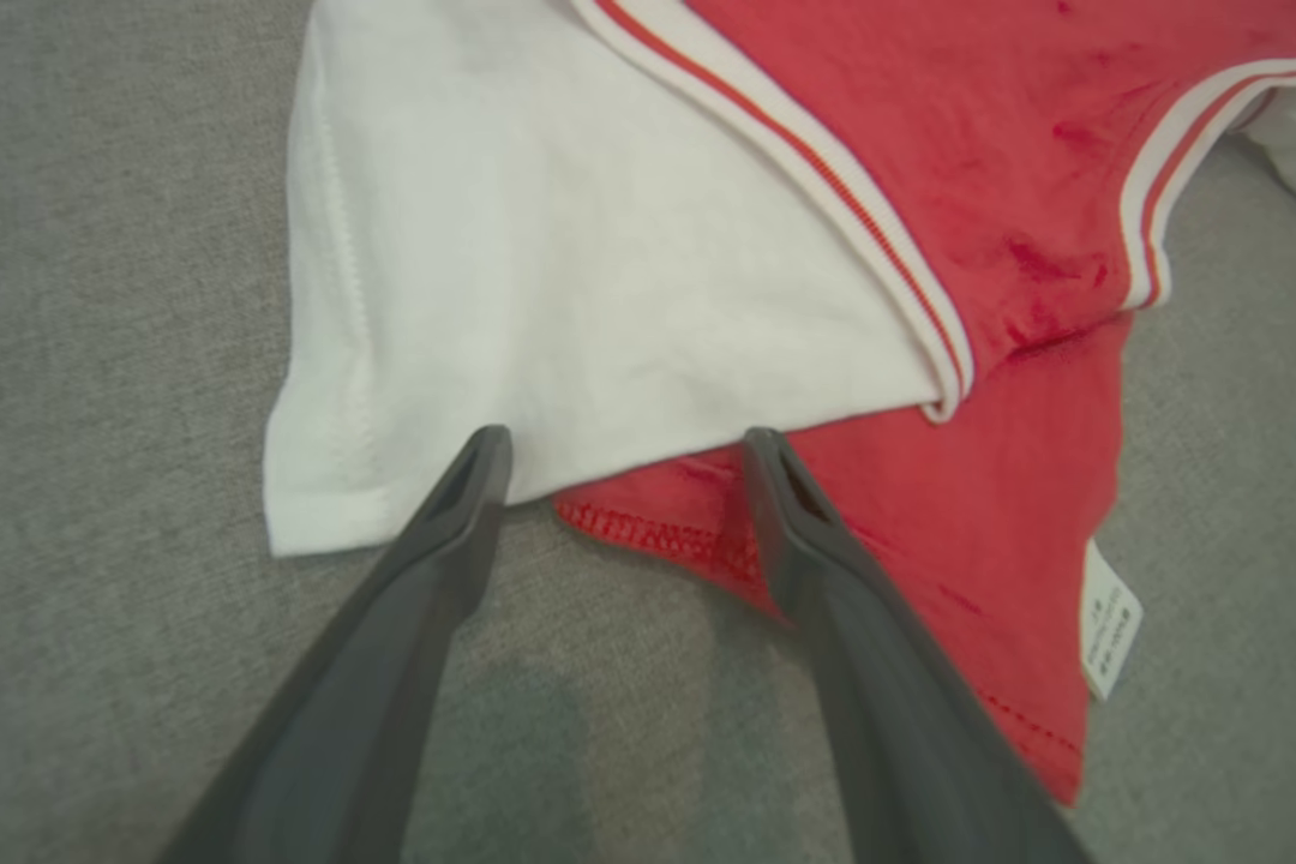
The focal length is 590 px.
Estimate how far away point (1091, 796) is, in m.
0.11
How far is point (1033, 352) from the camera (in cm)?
14.0
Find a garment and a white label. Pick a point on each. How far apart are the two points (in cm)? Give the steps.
Garment: pixel (575, 280), depth ≈ 12.4 cm
White label: pixel (1108, 604), depth ≈ 12.5 cm
Difference across the image ≈ 13.6 cm
Depth difference = 12.5 − 12.4 = 0.1 cm
Straight-line distance = √(difference across the image² + depth difference²) = √(13.6² + 0.1²) = 13.6 cm
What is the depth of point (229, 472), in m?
0.10
